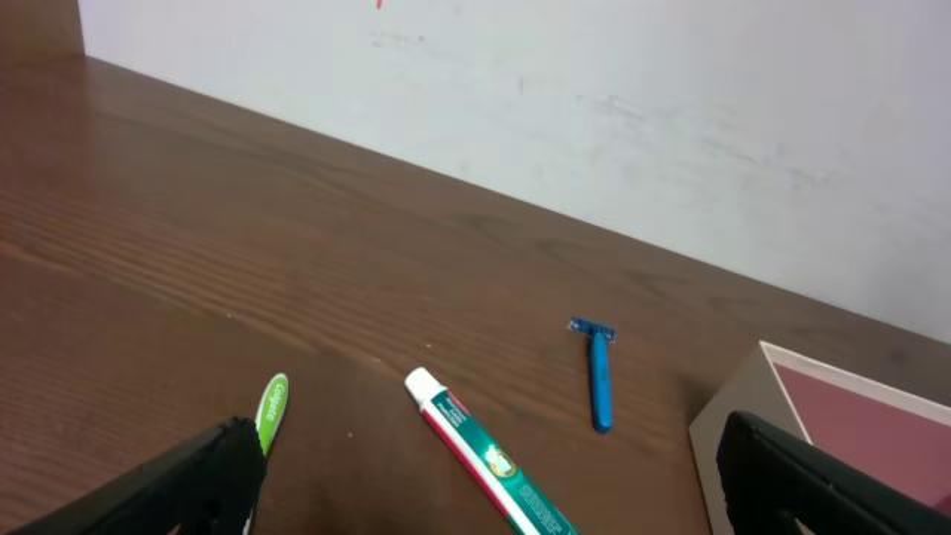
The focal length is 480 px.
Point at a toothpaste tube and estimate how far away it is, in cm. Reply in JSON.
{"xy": [520, 500], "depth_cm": 25.4}
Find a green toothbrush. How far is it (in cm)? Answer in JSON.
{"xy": [272, 407], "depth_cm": 26.1}
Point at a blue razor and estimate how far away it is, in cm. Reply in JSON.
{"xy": [602, 333], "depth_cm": 40.4}
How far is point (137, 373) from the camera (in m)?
0.264
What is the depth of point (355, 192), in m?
0.508
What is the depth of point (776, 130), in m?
0.534
